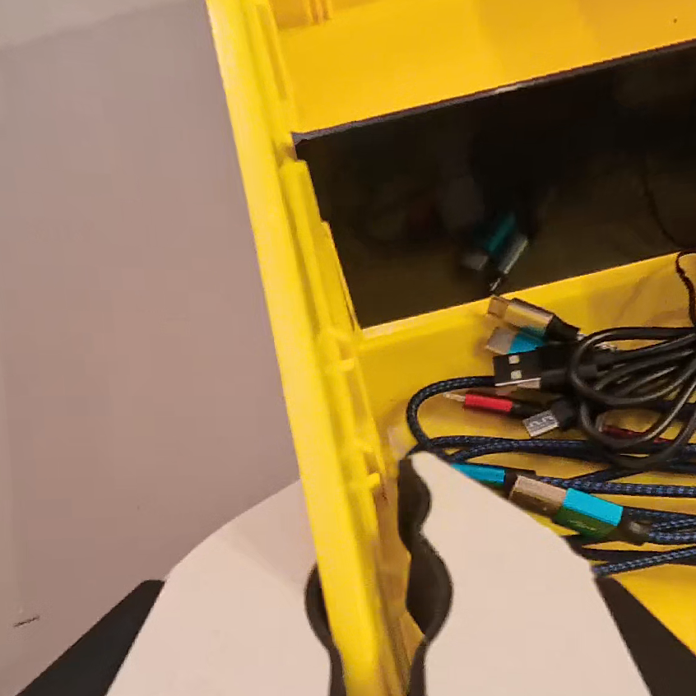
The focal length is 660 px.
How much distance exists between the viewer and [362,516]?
10.6 centimetres

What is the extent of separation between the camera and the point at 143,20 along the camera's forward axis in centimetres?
29.8

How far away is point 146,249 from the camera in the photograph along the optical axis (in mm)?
246

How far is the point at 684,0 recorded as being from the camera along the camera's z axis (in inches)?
10.28

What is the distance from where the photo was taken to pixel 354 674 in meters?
0.084

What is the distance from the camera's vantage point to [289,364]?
10.3 cm
